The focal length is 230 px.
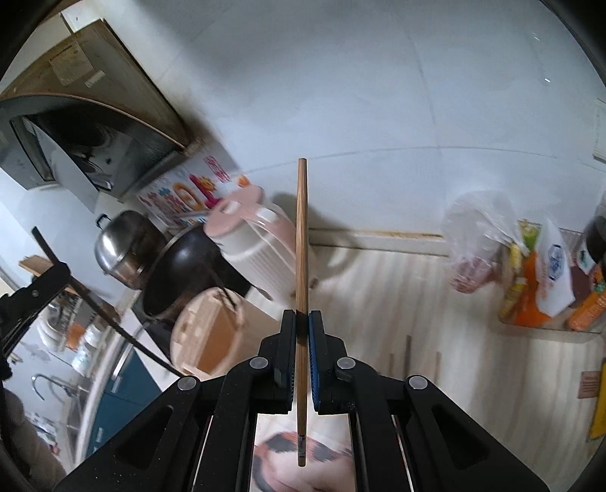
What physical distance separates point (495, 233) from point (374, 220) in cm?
24.0

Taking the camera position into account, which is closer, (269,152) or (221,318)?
(221,318)

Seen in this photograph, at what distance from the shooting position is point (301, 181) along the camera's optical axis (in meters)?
0.142

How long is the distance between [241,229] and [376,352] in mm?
311

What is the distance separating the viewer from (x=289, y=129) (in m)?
0.343

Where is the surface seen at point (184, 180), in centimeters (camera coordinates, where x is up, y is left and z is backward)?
(23.4, 35.8, -62.5)

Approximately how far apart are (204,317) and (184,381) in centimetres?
26.3

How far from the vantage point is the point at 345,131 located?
30.6 cm

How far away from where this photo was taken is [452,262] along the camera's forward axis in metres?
0.365

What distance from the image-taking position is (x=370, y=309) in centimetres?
42.2

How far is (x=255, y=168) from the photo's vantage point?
1.521 feet

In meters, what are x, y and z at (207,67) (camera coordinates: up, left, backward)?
(0.316, 0.156, -0.269)

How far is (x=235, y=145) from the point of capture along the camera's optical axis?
0.424 m

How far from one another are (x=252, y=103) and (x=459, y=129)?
12.40 inches

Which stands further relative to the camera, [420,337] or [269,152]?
[269,152]

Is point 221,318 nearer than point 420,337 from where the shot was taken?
Yes

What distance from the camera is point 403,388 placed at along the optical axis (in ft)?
0.231

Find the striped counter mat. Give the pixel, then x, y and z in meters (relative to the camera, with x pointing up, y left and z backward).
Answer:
(435, 303), at (-0.083, -0.240, -0.366)
